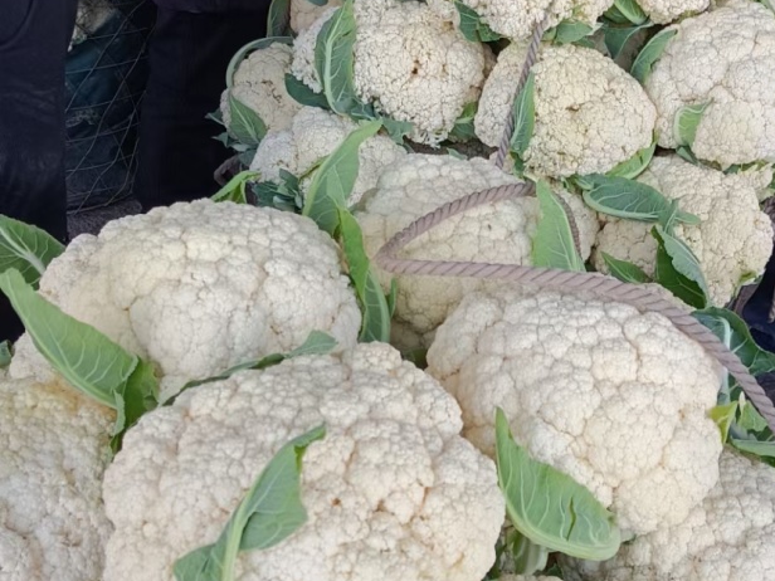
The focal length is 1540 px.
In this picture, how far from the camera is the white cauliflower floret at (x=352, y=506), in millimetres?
922 mm
